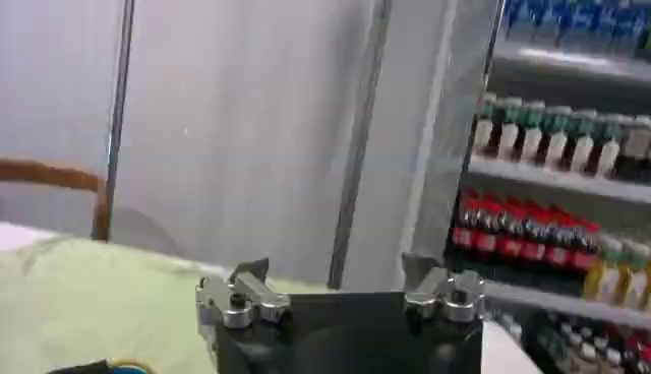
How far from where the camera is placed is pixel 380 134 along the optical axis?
158.0 cm

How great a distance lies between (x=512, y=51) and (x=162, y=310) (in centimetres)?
108.0

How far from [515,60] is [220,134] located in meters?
1.279

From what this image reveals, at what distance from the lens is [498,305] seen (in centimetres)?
115.7

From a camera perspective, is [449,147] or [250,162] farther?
[250,162]

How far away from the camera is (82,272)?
0.521 m

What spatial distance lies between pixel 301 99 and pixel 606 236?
1273mm

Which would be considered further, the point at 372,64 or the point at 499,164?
the point at 372,64

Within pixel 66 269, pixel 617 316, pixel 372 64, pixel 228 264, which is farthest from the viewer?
pixel 228 264

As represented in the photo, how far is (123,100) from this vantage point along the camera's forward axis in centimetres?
166.2

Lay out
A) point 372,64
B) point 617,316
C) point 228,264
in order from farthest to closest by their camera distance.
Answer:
1. point 228,264
2. point 372,64
3. point 617,316

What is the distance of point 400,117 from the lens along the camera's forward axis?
1.562m

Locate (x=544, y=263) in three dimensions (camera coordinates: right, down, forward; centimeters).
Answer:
(64.4, 21.0, 99.9)

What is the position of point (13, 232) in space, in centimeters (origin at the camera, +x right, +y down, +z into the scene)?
(-58.3, 7.2, 61.6)

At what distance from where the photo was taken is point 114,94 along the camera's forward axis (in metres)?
1.661

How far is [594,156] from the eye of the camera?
3.238ft

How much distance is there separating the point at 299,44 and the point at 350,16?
263 millimetres

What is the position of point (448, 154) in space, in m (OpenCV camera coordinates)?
(0.384, -0.124, 1.088)

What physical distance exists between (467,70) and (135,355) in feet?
3.489

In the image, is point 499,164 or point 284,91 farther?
point 284,91

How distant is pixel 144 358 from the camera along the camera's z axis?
0.365m

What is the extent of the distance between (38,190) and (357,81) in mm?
1754

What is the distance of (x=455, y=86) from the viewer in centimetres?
118.2
